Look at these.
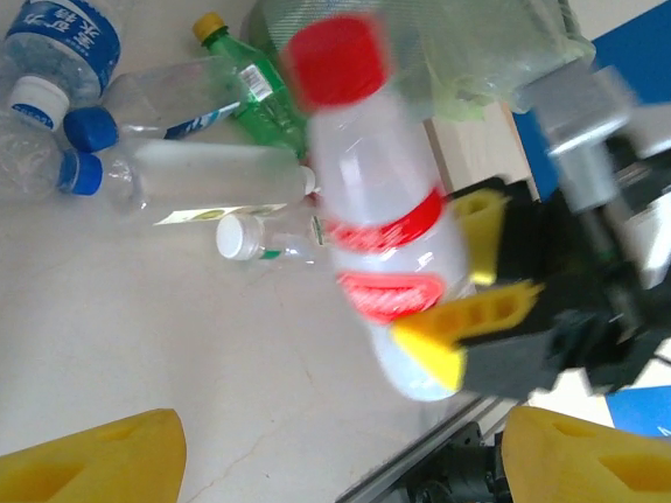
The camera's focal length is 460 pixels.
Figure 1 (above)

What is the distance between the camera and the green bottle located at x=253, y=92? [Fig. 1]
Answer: 43.8 cm
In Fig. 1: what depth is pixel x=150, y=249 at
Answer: 36.4 cm
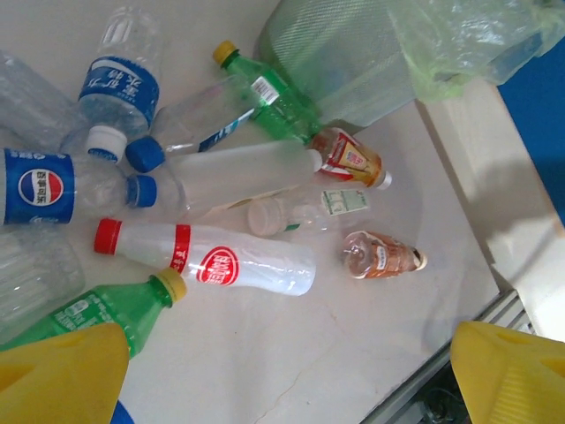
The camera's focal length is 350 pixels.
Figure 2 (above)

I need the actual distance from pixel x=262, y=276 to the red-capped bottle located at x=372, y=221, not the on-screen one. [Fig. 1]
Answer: 28.4 cm
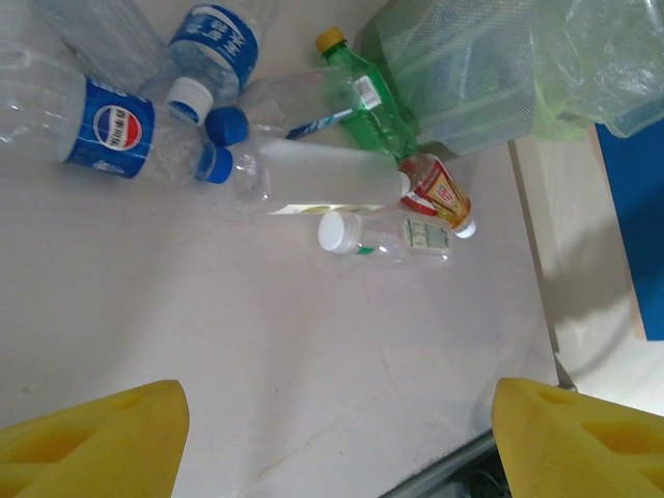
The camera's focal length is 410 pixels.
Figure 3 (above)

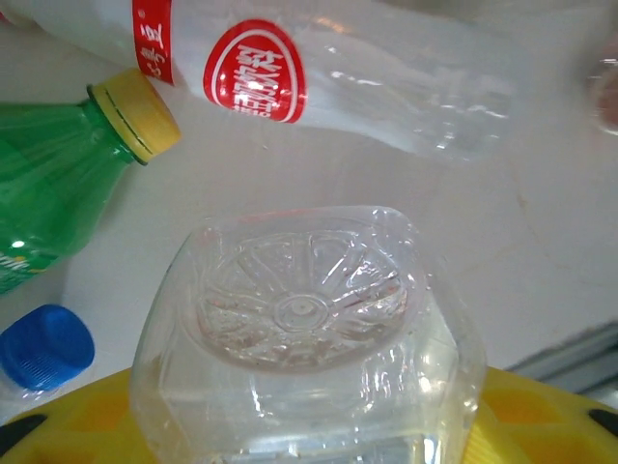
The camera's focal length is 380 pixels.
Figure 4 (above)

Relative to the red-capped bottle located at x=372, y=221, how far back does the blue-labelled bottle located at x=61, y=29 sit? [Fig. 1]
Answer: 12.5 cm
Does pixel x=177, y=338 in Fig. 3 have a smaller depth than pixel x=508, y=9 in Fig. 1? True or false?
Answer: True
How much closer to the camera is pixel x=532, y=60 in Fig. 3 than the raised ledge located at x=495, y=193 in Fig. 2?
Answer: 36.1 cm
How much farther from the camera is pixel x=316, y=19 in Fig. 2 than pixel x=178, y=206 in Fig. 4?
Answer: 20.5 cm
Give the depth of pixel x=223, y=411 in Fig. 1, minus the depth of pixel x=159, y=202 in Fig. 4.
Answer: 19.1 cm
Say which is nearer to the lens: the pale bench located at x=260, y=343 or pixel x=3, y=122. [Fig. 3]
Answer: Pixel x=3, y=122
